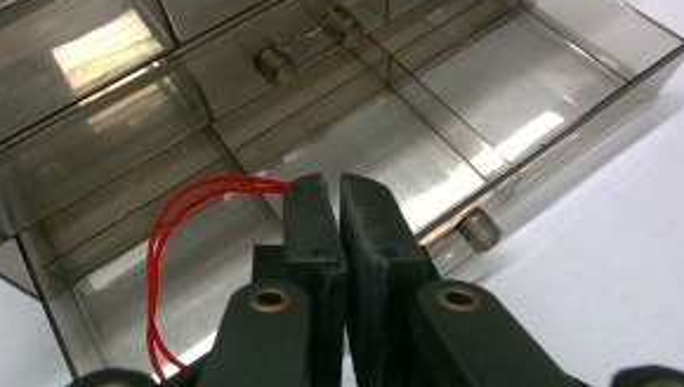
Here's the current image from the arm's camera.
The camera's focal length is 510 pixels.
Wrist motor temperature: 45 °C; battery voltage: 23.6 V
Tell me how far into the scene the spot at pixel (x=671, y=215) sits, measured from the camera. Roughly is fine. Say it as you would aloud. -> Seven inches.
depth check: the spot at pixel (x=456, y=312) beyond the spot at pixel (x=487, y=97)? (yes/no) -> No.
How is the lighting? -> It's bright, with strong glare reflecting off the clear plastic.
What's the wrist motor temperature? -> 45 °C
Quick one: depth of the lowest drawer at (x=451, y=123)? Roughly is fine. Say it as you would aloud. -> Eight inches.
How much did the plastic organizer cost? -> Can't tell from the photo.
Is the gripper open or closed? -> Nearly closed, with a thin gap.
